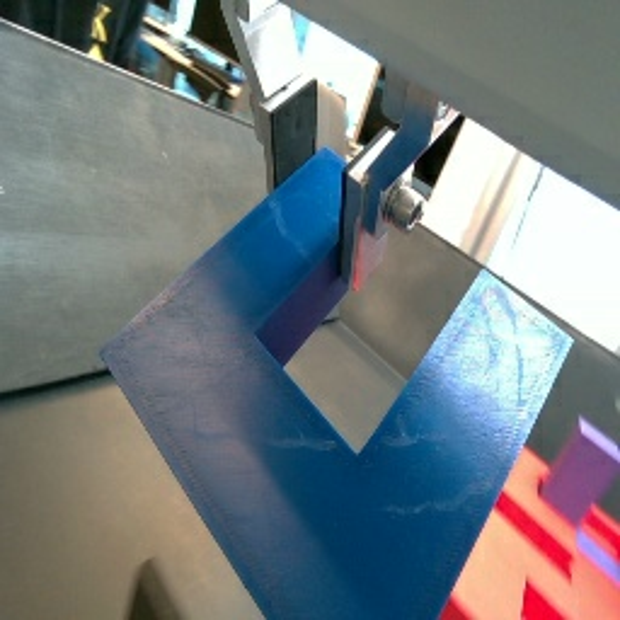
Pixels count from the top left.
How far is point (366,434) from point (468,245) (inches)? 12.1 inches
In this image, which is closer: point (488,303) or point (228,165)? point (488,303)
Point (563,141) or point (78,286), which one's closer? point (563,141)
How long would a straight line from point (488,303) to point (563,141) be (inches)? 3.7 inches
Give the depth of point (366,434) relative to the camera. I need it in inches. 15.1 inches
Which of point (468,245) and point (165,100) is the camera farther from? point (468,245)
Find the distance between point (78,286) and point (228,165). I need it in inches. 8.4 inches
